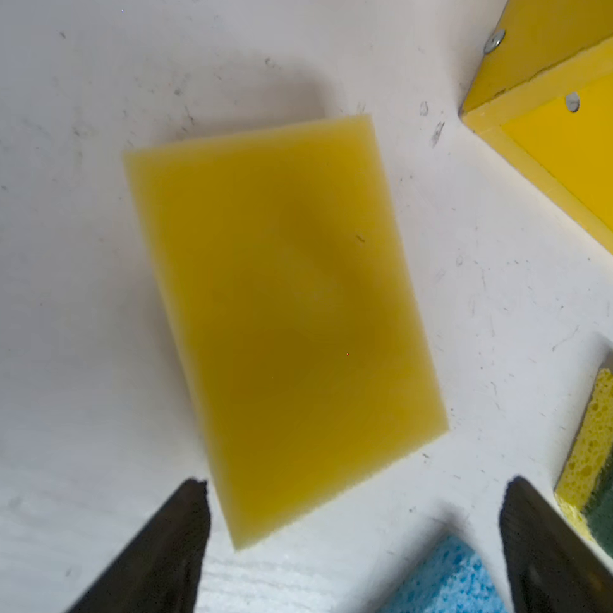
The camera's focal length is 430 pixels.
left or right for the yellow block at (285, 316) To line up with the yellow block at (285, 316), the gripper must shift left.
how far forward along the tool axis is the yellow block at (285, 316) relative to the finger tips Ignoring sideways offset, the yellow block at (285, 316) is ahead of the fingertips along the tool axis by 34 mm.
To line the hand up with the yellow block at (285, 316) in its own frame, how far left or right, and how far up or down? Aligning the claw with the yellow block at (285, 316) in the gripper frame takes 18 mm to the left and 21 mm up.
